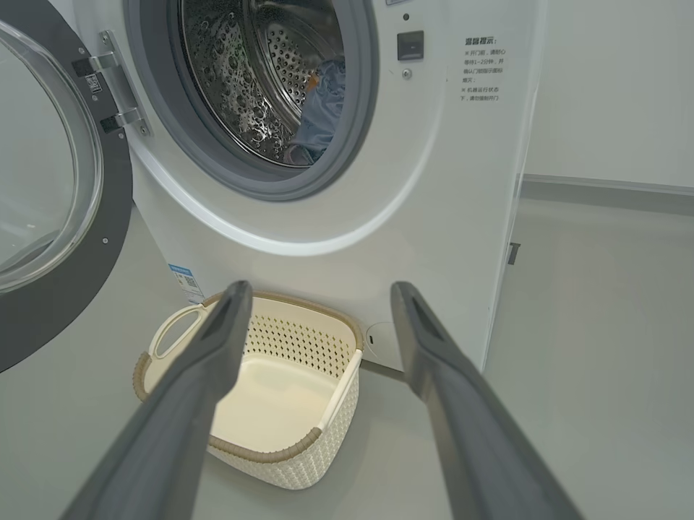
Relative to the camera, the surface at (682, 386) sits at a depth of fifty-one centimetres.
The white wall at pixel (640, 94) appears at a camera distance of seventy-five centimetres.
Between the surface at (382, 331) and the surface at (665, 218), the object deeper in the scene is the surface at (665, 218).
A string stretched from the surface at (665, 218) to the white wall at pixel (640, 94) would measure twenty-eight centimetres.
